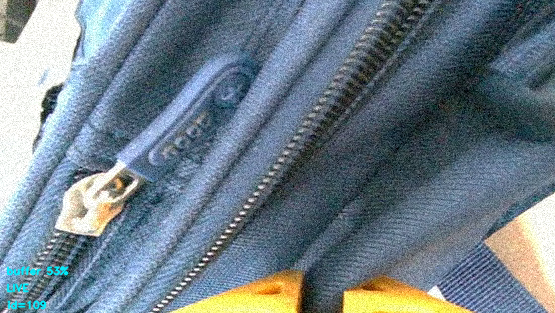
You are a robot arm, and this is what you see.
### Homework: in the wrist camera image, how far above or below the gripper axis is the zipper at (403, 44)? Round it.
up by 5 centimeters

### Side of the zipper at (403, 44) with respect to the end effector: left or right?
right

